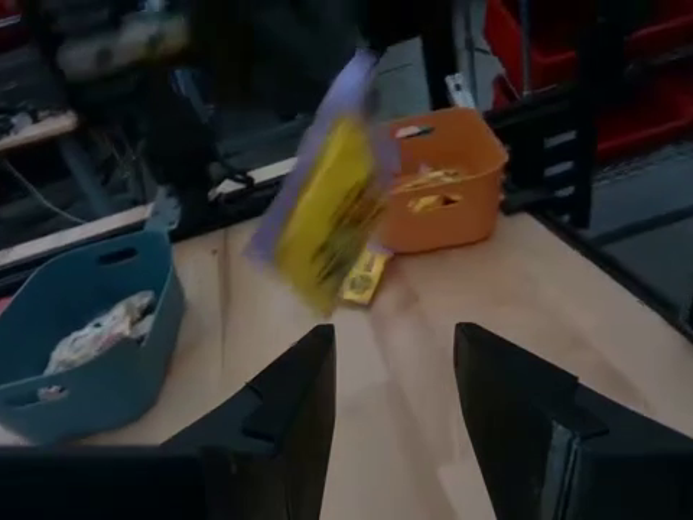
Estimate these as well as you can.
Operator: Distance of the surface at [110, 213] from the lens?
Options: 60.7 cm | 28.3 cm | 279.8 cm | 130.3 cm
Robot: 279.8 cm
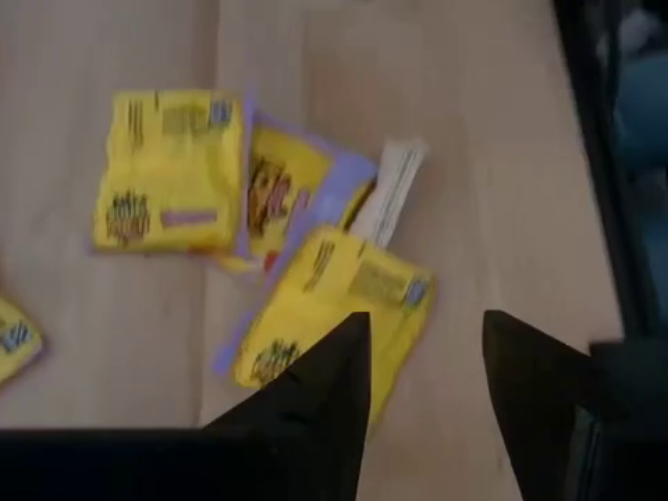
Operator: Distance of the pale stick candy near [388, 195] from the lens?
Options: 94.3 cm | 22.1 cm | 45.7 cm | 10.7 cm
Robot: 22.1 cm
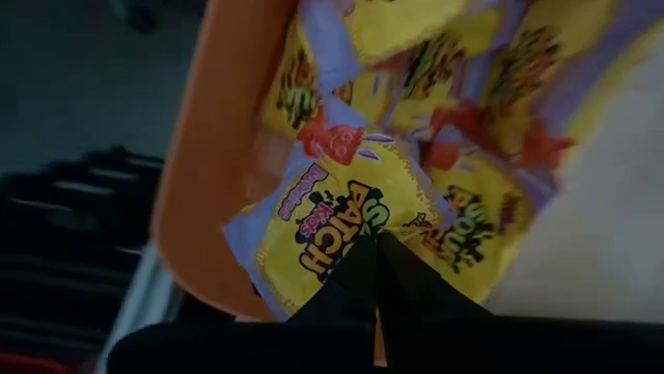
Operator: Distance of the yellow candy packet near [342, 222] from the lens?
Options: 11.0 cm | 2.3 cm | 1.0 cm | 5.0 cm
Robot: 11.0 cm
